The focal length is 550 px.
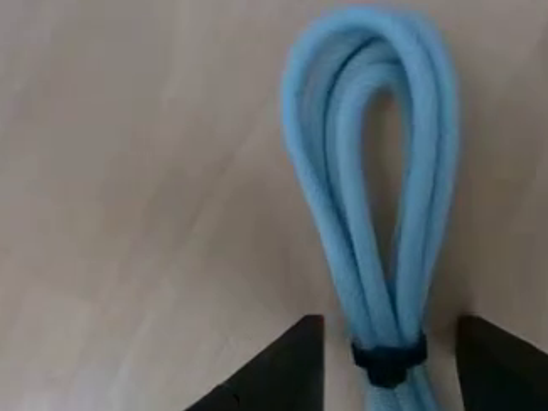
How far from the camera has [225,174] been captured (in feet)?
0.359

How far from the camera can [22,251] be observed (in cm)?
12.3

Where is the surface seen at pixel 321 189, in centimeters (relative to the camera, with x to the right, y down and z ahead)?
(0.9, -0.3, 9.6)

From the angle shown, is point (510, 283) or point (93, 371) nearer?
point (510, 283)

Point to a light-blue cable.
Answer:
(371,138)

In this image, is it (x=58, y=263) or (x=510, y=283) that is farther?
(x=58, y=263)

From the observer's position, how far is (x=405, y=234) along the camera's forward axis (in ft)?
0.302

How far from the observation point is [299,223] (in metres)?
0.108

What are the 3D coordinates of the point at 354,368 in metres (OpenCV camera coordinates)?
(0.017, 0.034, 0.112)

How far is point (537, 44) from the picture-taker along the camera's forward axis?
9.2 cm

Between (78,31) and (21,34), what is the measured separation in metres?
0.012

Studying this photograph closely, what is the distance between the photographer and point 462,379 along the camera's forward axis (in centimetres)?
9.2

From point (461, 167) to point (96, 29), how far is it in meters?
0.073

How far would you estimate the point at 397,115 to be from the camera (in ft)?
0.323

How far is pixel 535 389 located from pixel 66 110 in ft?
0.322

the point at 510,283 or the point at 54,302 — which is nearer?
the point at 510,283

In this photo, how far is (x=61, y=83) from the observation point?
113 millimetres

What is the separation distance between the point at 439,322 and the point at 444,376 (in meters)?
0.012
